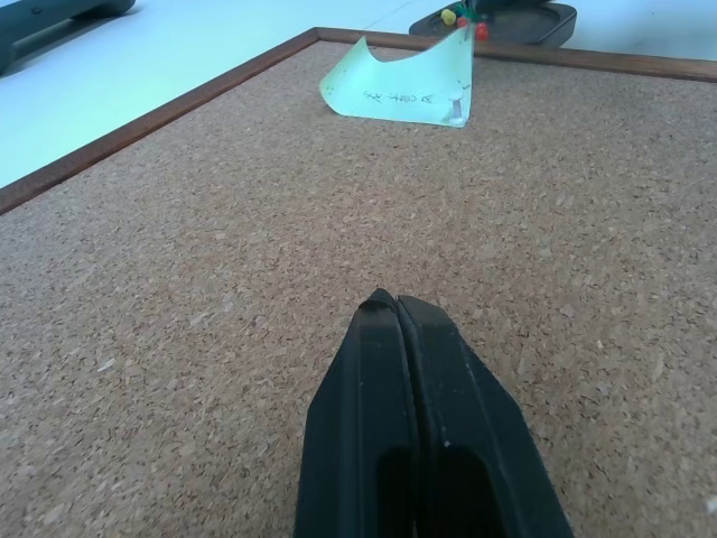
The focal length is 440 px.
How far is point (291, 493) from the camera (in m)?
0.088
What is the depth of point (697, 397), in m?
0.093
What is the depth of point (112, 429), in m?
0.102
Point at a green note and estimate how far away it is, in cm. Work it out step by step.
Pixel: (421, 89)
Endpoints: (332, 70), (471, 76)
Span in the image = sqrt((471 - 332)^2 + (76 - 70)^2) = 139 px
Physical span ≈ 6.7 cm
Distance = focal length * physical span / span in the image = 440 * 6.7 / 139 = 21.2 cm
